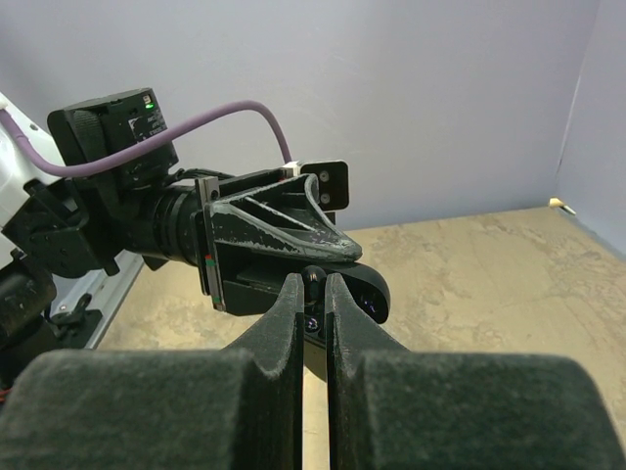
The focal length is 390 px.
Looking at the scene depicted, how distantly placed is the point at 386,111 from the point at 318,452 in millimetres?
489

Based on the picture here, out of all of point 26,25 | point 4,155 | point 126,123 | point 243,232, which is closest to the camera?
point 243,232

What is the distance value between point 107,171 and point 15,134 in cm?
8.7

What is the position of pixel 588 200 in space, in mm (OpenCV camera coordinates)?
(438, -65, 618)

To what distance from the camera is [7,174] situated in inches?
10.41

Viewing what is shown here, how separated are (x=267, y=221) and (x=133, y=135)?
0.373 feet

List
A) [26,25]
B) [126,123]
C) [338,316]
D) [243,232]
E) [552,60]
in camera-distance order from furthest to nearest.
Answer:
1. [552,60]
2. [26,25]
3. [126,123]
4. [243,232]
5. [338,316]

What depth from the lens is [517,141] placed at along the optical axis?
0.650m

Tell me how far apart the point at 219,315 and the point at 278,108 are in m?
0.323

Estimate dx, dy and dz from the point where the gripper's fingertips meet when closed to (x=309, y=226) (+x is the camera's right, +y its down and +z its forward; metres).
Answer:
(-0.004, -0.023, 0.054)

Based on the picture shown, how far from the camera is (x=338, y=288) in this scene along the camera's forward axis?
0.123 meters

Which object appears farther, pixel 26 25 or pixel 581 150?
pixel 581 150

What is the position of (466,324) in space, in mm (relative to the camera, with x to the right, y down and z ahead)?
(172, 99, 450)

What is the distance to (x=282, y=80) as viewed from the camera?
22.61 inches

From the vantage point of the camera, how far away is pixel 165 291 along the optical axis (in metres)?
0.572

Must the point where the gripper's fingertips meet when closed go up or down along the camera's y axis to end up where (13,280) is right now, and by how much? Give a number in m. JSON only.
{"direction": "down", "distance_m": 0.024}

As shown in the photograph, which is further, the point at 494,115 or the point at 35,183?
the point at 494,115

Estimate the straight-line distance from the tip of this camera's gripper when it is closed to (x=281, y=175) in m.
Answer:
0.140

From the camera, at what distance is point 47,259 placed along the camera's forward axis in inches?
11.40

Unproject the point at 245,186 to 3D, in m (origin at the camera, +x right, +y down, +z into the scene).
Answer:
(-0.047, -0.034, 0.245)

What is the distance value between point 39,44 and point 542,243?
77.7 cm

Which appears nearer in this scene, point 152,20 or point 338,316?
point 338,316

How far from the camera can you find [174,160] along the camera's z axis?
272 millimetres

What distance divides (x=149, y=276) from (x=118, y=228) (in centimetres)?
35.9

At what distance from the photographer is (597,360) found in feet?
1.274

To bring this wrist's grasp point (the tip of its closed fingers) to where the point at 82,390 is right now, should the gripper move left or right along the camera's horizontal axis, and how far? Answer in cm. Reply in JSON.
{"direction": "left", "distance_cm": 1.9}

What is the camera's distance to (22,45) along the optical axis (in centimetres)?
52.8
